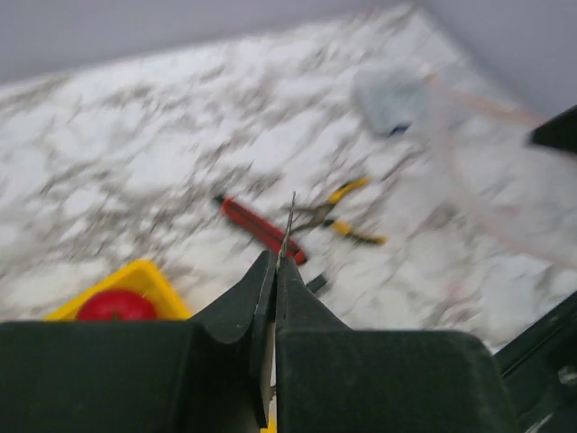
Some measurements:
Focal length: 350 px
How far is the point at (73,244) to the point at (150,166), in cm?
~15.1 centimeters

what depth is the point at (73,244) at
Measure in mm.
~454 millimeters

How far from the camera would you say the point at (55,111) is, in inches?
~21.4 inches

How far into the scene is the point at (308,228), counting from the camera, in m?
~0.517 meters

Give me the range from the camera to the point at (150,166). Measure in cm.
~52.3 centimeters

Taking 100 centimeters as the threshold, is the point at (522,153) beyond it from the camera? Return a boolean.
false

